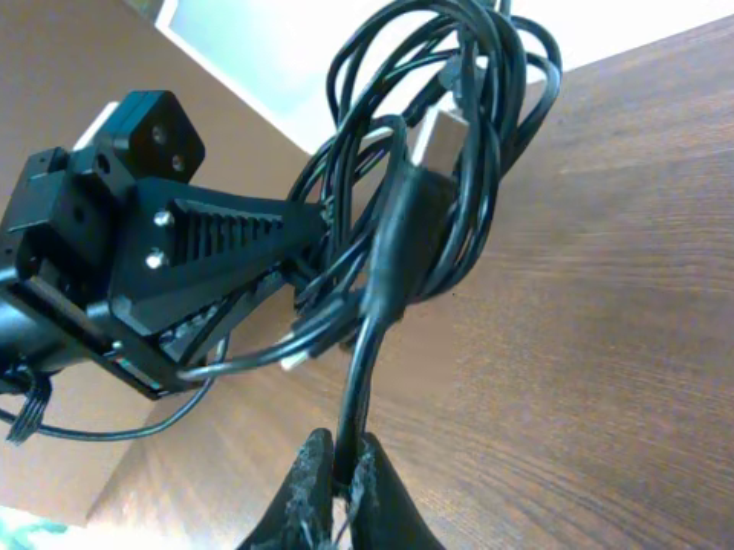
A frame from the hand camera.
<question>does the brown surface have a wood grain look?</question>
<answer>Yes, the brown surface has visible wood-like grain lines.</answer>
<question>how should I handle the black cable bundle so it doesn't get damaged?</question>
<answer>Move it slowly and keep slack in the loops so they don't snag, kink or pull on the connectors.</answer>
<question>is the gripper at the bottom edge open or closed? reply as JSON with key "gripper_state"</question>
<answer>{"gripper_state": "closed"}</answer>
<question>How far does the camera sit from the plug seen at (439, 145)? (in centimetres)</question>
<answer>10.2 cm</answer>
